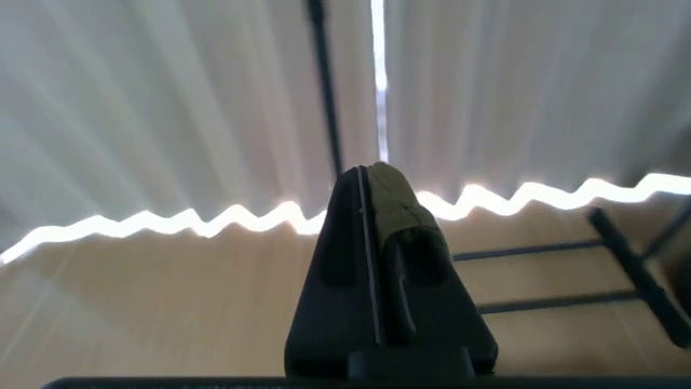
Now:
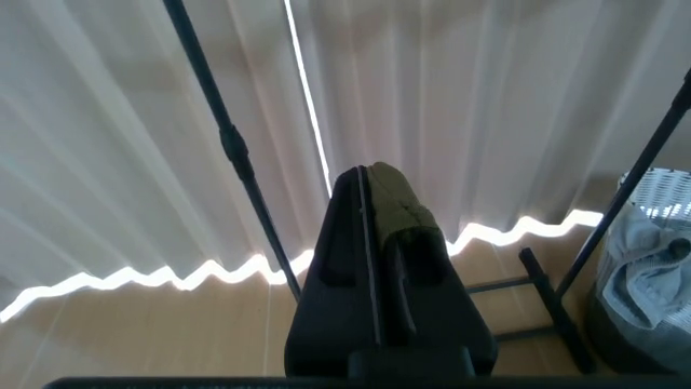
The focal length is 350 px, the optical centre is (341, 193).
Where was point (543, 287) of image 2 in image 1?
[620, 251]
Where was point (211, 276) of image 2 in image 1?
[233, 223]
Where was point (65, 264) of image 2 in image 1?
[80, 205]
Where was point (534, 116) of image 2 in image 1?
[640, 29]
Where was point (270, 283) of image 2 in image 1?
[299, 233]
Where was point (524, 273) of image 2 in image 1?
[595, 236]
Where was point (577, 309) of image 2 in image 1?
[663, 274]
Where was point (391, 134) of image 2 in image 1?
[465, 45]
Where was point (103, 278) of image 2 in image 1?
[119, 221]
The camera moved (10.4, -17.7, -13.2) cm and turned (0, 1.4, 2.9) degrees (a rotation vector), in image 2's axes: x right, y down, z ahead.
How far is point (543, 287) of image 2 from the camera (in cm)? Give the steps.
In image 1: (620, 251)
Lens distortion: small
Corrected for the turn = (620, 251) rotated by (0, -1.4, -2.9) degrees = (609, 236)
Parallax in x = 609 − 543 = 66 px
Pixels from centre = 609 − 341 = 268 px
Depth = (focal length × move right − pixels from centre × move ahead) ÷ parallax = (350 × 10.4 − 268 × (-13.2)) ÷ 66 = (3640 − (-3537.6)) ÷ 66 = 7177.6 ÷ 66 = 108.8 cm
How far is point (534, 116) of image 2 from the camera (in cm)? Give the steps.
In image 1: (640, 29)
Lens distortion: small
Corrected for the turn = (640, 29) rotated by (0, -1.4, -2.9) degrees = (617, 18)
Parallax in y = 18 − 116 = -98 px
Pixels from centre = 18 − 193 = -175 px
Depth = (focal length × move down − pixels from centre × move ahead) ÷ parallax = (350 × (-17.7) − (-175) × (-13.2)) ÷ (-98) = (-6195 − 2310) ÷ (-98) = -8505 ÷ (-98) = 86.8 cm
